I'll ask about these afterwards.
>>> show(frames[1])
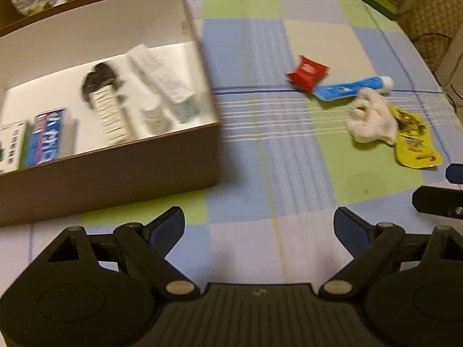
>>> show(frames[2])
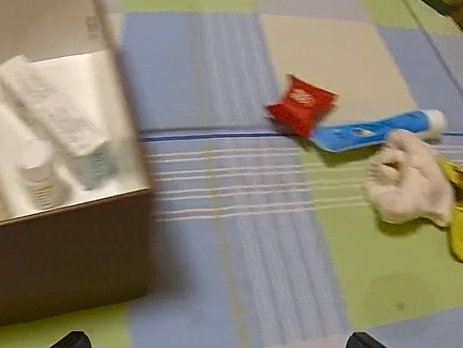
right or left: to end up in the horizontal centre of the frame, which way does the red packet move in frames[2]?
left
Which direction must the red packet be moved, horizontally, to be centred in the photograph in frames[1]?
left
